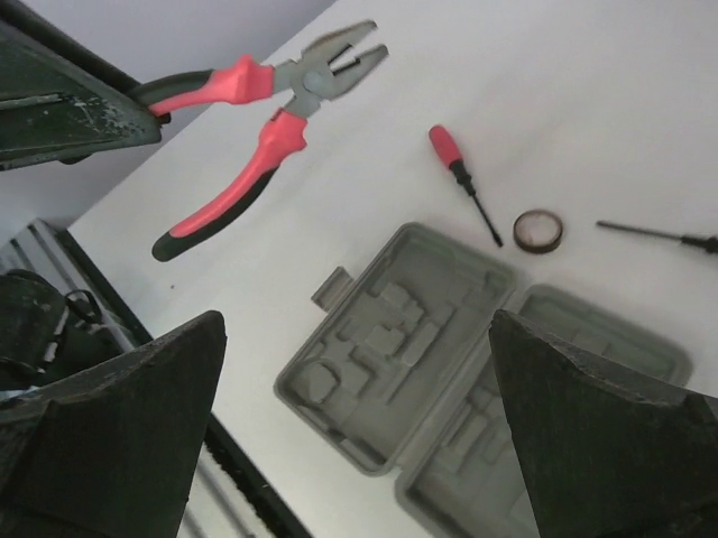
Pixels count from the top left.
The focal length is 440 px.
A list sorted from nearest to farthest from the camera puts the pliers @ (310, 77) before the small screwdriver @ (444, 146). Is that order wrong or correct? correct
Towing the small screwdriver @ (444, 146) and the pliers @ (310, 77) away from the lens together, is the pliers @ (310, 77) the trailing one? yes
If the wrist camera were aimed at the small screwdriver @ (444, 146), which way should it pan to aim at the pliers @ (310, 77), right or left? left
